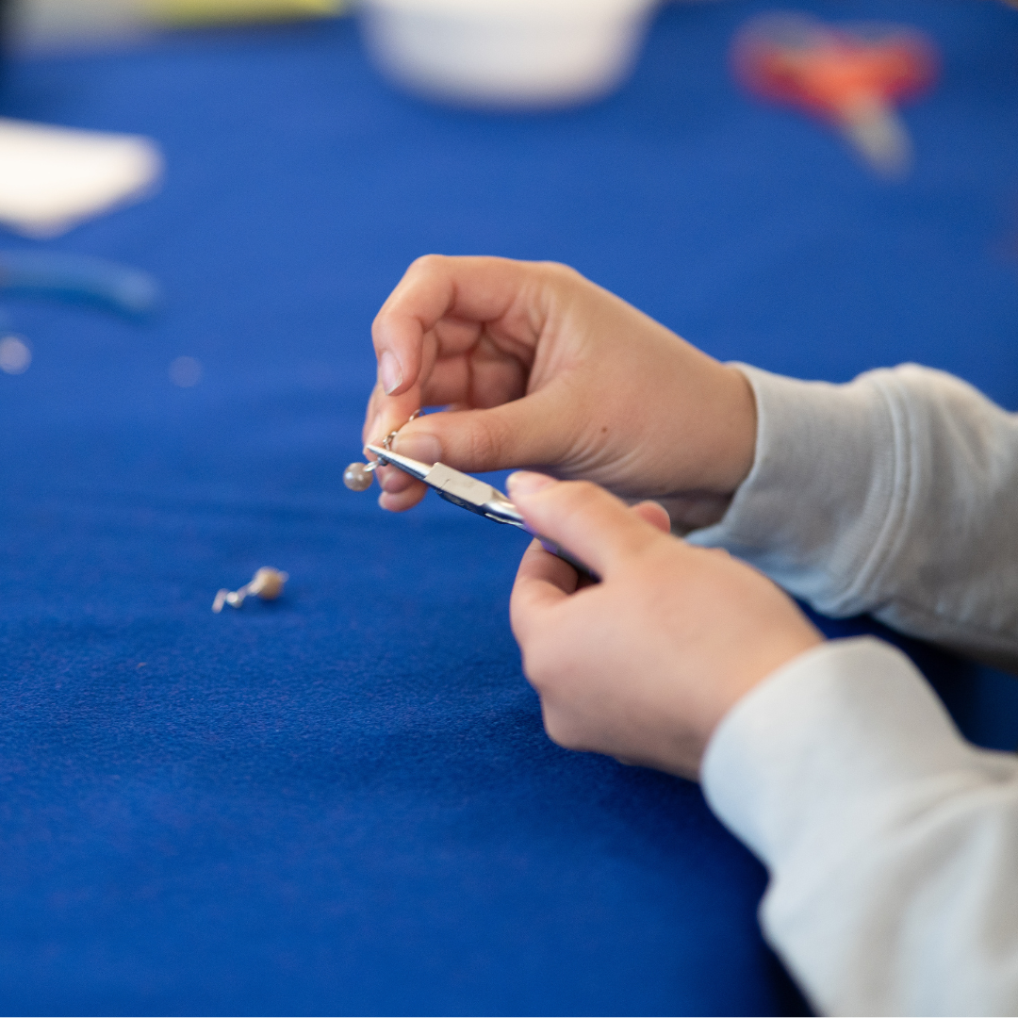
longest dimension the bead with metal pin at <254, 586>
About 2.4 centimetres
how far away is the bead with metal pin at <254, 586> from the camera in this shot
About 45.5 centimetres
